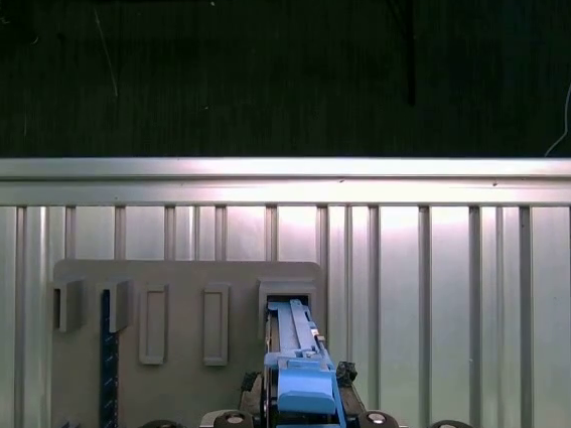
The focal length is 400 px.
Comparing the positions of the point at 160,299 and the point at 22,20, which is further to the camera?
the point at 22,20

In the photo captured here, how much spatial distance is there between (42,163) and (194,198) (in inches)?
4.86

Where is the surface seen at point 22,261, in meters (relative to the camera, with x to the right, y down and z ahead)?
(-0.207, 0.037, 0.303)

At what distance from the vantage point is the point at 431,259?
0.314 metres

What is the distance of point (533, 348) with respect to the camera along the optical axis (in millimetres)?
313

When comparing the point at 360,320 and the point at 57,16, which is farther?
the point at 57,16

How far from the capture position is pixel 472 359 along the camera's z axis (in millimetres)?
311

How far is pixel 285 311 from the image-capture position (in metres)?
0.233

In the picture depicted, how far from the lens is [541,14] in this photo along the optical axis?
1.178 metres

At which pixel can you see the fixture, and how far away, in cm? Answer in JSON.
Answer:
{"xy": [182, 288], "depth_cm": 29.6}

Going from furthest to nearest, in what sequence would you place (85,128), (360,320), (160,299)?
(85,128) → (360,320) → (160,299)

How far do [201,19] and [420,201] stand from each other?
104.0 cm

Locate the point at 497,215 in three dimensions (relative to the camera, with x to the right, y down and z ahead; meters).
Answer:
(0.167, 0.001, 0.317)

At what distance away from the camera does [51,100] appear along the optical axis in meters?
1.116

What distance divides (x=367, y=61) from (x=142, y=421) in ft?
3.570

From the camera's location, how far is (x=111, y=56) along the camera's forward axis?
1.121m

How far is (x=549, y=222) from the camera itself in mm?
317

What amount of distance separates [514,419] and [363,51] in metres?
1.040

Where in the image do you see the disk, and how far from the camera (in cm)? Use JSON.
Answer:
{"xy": [297, 369], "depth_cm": 13.7}
